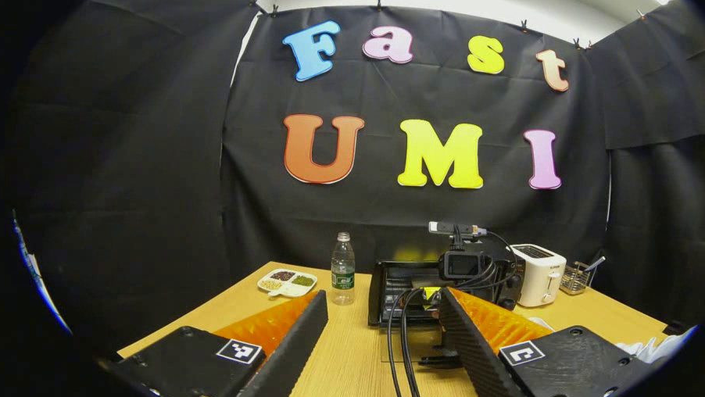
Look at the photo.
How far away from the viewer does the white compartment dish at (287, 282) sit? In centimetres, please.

approx. 65.5 cm

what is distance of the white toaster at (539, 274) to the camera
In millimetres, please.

approx. 449 mm

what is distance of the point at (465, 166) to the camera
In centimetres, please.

approx. 86.5 cm

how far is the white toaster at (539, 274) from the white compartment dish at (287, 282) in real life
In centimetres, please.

approx. 66.2 cm

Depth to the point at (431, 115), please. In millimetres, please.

approx. 889 mm

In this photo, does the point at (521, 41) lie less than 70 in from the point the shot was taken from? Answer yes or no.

yes

